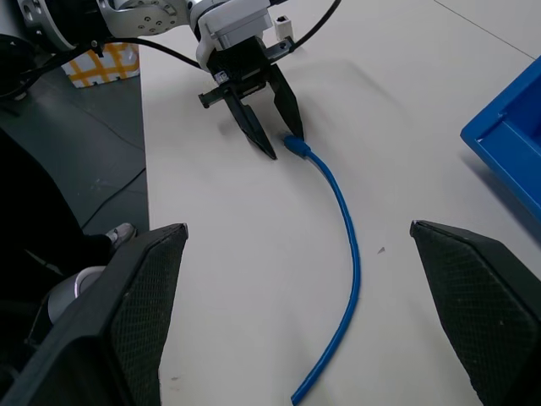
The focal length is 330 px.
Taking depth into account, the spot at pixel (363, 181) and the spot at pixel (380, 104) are 9.8cm apart.
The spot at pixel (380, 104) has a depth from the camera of 31.9cm.
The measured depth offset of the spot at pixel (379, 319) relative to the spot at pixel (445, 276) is 11.7cm.
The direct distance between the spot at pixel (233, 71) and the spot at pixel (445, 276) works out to 24.3cm.
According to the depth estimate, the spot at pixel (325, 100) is 33.5cm from the camera.
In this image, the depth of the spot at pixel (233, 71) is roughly 27.7cm.
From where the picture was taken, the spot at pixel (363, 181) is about 26.7cm away.
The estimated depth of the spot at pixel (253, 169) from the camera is 29.4cm.
